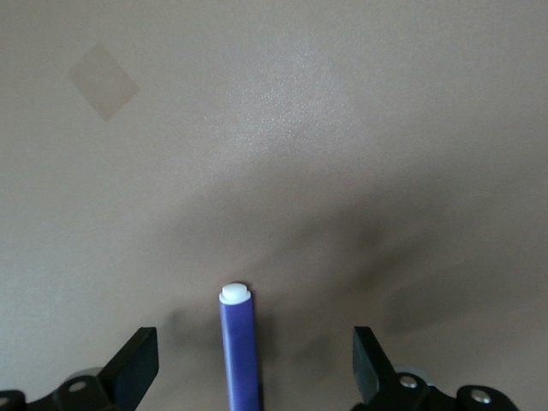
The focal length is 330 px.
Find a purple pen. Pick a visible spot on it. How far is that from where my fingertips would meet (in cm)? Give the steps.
Where the fingertips would meet: at (255, 334), depth ≈ 16.4 cm
Purple pen: at (236, 301), depth ≈ 15.5 cm
Forward = object depth - fingertip depth = 15.5 - 16.4 = -0.9 cm
Right of the fingertips ≈ -0.8 cm
Down from the fingertips ≈ -1.9 cm
Total distance = sqrt(forward^2 + right^2 + down^2) = sqrt((-0.9)^2 + (-0.8)^2 + (-1.9)^2) = 2.2 cm
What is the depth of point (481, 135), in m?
0.146
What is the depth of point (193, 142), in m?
0.158
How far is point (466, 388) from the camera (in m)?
0.100
